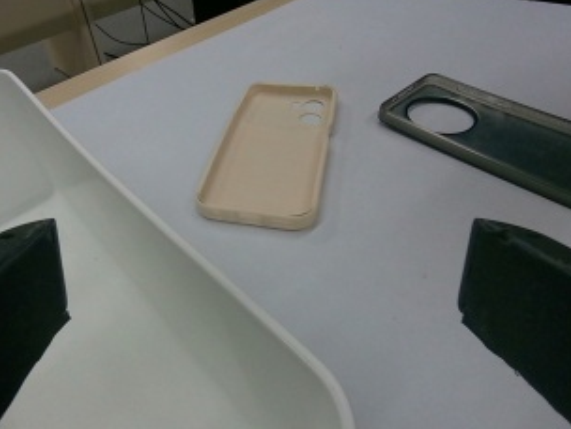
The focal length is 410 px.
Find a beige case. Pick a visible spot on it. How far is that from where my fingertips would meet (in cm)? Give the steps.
Where the fingertips would meet: at (263, 230), depth ~ 11.4 cm
Beige case: at (263, 175), depth ~ 29.8 cm
Forward = object depth - fingertip depth = 29.8 - 11.4 = 18.4 cm
Right of the fingertips ~ 1.6 cm
Down from the fingertips ~ -2.8 cm
Total distance = sqrt(forward**2 + right**2 + down**2) = sqrt(18.4**2 + 1.6**2 + (-2.8)**2) = 18.7 cm
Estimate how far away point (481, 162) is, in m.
0.283
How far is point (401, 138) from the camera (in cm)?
31.8
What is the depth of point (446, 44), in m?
0.425
